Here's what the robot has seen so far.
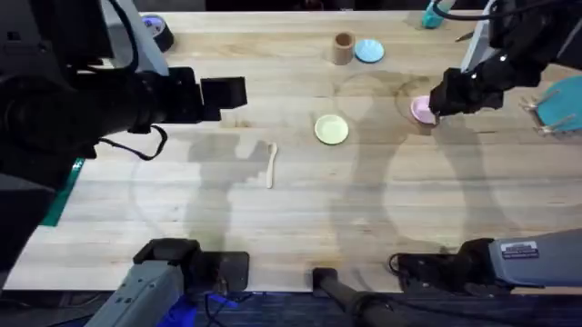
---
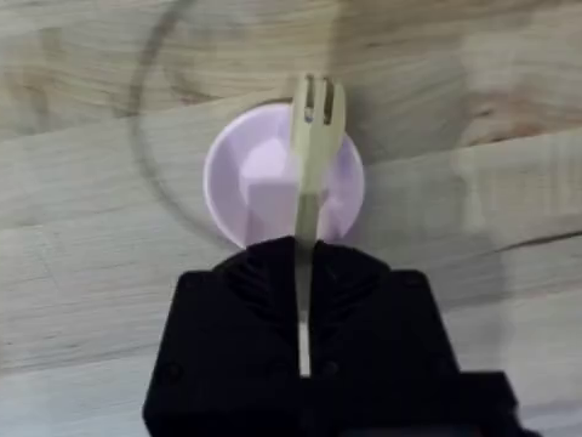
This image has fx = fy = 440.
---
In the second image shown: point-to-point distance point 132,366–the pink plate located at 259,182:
14.1 cm.
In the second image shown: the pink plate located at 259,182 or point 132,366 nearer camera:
The pink plate located at 259,182.
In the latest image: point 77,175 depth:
23.0 cm.
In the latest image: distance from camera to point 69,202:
23.5 cm.
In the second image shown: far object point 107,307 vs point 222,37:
Point 107,307.
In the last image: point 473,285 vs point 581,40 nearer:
Point 581,40.
